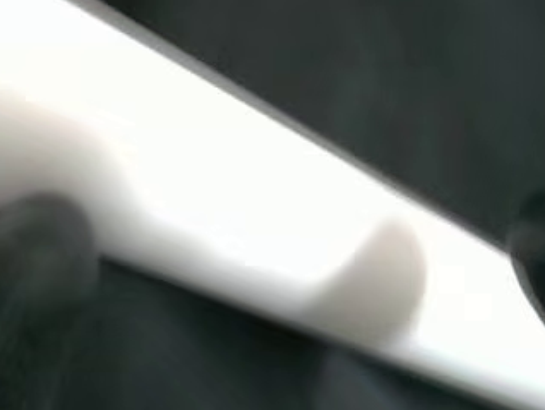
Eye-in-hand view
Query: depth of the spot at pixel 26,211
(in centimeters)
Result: ~9.1 centimeters
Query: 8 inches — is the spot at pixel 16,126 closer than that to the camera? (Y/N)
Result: Y
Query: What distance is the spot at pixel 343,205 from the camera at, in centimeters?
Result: ~12.3 centimeters
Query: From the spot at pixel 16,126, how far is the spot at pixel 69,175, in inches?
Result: ~0.4 inches
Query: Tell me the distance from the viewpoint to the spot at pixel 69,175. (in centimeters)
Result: ~10.1 centimeters
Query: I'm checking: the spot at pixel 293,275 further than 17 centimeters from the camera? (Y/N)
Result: N
